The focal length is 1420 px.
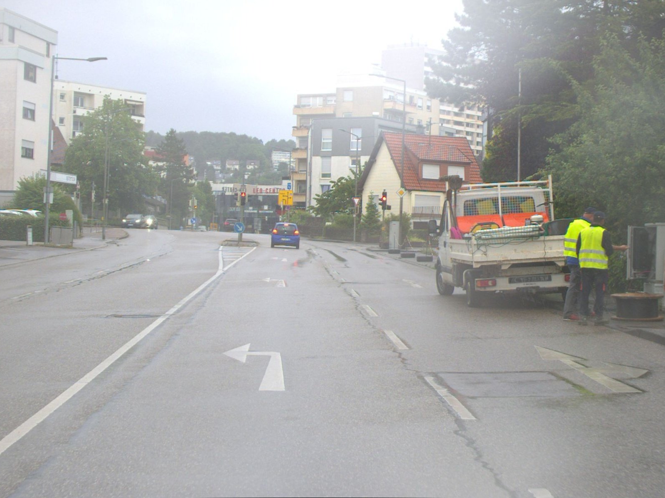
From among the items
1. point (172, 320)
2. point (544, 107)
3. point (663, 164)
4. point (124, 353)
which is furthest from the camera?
point (544, 107)

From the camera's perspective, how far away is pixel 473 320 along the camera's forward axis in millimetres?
22267

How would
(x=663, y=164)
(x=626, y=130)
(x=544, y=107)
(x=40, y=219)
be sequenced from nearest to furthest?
(x=663, y=164), (x=626, y=130), (x=544, y=107), (x=40, y=219)

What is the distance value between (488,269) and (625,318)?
437 centimetres

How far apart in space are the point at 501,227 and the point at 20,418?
16.4 metres

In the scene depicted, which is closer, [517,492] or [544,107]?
[517,492]

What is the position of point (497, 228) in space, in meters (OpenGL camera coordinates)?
(3.04, 0.39, -26.20)

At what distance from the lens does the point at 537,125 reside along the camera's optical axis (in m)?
42.5

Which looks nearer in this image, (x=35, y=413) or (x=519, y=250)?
(x=35, y=413)

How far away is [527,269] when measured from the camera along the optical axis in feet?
81.1

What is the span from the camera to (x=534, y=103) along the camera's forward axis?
44747 mm

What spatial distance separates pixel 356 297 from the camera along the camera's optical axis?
2823 cm

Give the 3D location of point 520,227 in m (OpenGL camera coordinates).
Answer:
(3.57, 0.40, -27.04)

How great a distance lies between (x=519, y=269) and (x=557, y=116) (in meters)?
19.5

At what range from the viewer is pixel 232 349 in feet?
55.2

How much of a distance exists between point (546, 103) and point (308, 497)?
1491 inches

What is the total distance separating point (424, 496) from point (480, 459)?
1.50 meters

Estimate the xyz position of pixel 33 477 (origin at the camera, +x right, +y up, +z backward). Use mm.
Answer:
(-1782, -1357, -8462)

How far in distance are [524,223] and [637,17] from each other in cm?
1717

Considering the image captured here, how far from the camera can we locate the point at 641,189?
85.7 ft

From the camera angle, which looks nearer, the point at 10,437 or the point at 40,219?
the point at 10,437

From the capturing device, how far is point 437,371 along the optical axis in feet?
48.4

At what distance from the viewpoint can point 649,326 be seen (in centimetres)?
2080
